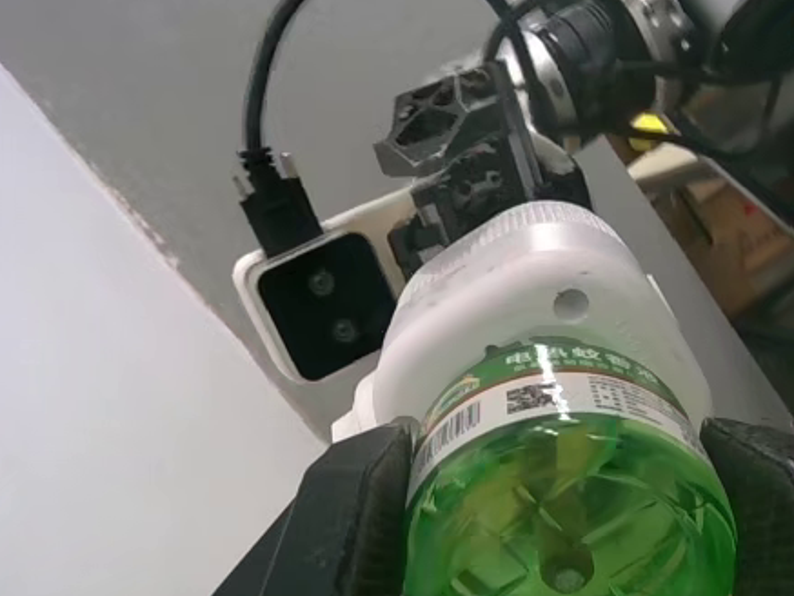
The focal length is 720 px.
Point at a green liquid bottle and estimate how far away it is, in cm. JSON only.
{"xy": [569, 531], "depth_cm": 8.5}
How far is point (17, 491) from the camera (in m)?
0.310
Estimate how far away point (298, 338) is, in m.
0.224
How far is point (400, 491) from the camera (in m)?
0.086
